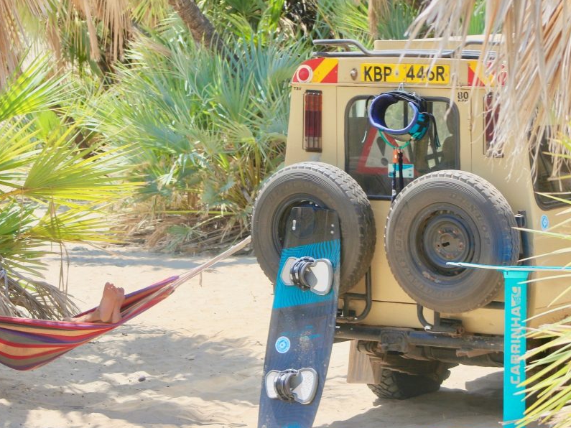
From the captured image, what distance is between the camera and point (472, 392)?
1287 cm

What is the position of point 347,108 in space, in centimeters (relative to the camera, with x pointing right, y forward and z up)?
(40, 1118, 68)

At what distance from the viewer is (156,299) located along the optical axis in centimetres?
1191

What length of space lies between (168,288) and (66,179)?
1.84 meters

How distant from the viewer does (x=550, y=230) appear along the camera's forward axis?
9.71 m

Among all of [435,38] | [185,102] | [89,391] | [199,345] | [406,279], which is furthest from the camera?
[185,102]

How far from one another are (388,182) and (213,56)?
1301 centimetres

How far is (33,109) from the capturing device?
14429 millimetres

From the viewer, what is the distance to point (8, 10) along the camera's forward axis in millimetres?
12277

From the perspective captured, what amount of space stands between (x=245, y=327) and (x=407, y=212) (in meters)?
7.40

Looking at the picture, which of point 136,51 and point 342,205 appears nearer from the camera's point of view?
point 342,205

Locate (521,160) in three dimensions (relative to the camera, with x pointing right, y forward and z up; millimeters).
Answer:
(1308, 9666, 297)

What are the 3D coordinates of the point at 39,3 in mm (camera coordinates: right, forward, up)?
(-1743, 12257, 1487)

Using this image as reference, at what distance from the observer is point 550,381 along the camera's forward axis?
4.93 metres

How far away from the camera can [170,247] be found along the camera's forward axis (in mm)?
24287

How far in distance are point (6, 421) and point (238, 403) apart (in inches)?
81.1

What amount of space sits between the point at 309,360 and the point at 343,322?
1.57 feet

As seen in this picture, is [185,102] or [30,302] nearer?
[30,302]

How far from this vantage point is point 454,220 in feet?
32.3

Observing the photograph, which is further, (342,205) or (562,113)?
(342,205)

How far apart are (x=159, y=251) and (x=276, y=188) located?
13838 mm

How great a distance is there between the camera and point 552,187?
414 inches

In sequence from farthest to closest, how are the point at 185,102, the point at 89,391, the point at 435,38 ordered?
the point at 185,102 → the point at 89,391 → the point at 435,38
